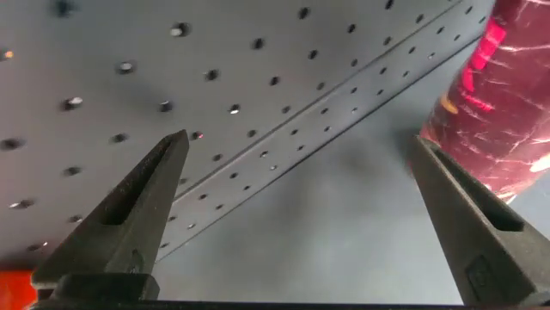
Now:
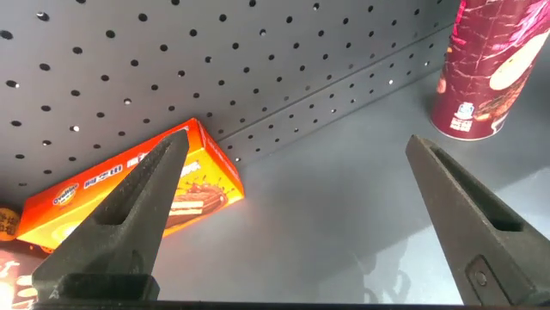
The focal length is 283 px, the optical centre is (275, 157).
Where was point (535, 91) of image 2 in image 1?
out of view
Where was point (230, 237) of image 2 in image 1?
out of view
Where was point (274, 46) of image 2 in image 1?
[113, 121]
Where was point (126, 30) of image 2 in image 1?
out of view
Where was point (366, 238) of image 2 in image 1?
out of view
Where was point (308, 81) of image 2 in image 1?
[213, 149]
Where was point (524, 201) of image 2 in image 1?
out of view
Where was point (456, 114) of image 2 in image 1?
hidden
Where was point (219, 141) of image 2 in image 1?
hidden
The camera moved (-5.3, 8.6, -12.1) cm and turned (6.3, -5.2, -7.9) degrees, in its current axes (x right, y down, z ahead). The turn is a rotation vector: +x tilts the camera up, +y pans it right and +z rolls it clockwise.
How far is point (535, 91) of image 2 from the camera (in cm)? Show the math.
Match in image 1: out of view, so can't triangulate
Depth: about 29.9 cm
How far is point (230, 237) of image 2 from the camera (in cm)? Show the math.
Match in image 1: out of view, so can't triangulate
Depth: about 29.1 cm
